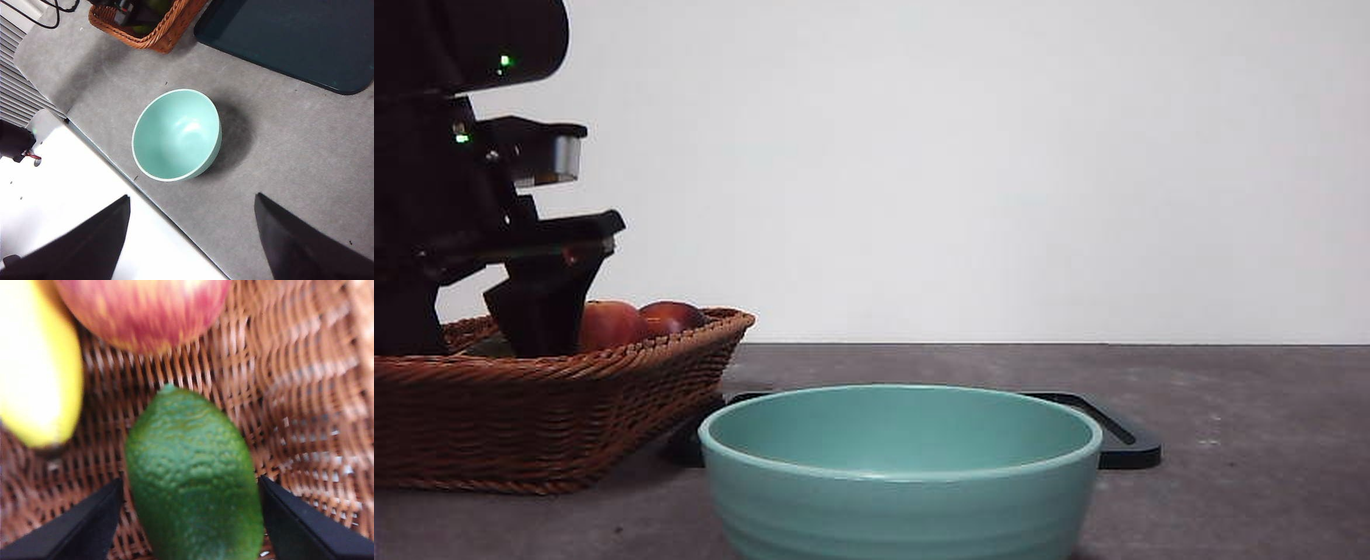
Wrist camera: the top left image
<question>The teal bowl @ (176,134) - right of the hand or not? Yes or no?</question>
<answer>no</answer>
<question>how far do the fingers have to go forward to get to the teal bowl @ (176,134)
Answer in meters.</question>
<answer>It's 0.251 m.</answer>
